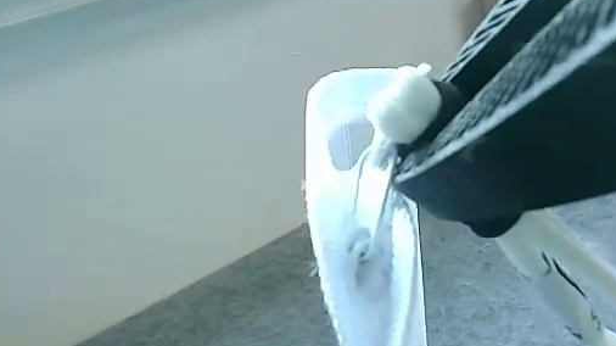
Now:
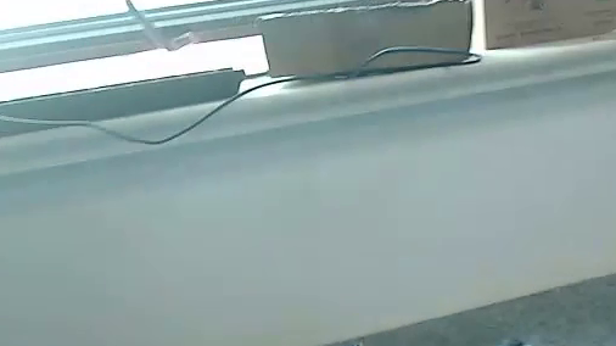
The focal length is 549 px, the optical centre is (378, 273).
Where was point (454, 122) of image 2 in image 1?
[167, 25]
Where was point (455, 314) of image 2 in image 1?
[240, 260]
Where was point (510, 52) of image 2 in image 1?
out of view
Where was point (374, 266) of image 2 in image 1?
[117, 226]
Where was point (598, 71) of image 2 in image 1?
out of view
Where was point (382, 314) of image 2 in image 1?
[148, 283]
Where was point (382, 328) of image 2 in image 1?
[154, 298]
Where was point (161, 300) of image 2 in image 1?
out of view
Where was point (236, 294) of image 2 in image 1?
out of view
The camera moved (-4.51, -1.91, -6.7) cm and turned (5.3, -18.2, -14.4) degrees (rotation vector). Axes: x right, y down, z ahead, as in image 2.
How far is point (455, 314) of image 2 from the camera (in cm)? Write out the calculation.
In image 1: (240, 260)
Lens distortion: small
Without the rotation = (240, 260) rotated by (-5.3, 18.2, 14.4) degrees = (417, 299)
Parallax in x = 417 - 455 = -38 px
Pixels from centre = 417 - 378 = 39 px
Depth = (focal length * move right - pixels from centre * move ahead) / parallax = (549 * (-4.51) - 39 * (-6.7)) / (-38) = (-2475.99 - (-261.3)) / (-38) = -2214.69 / (-38) = 58.3 cm
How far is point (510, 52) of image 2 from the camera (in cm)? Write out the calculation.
In image 1: out of view, so can't triangulate
Depth ~ 51.6 cm
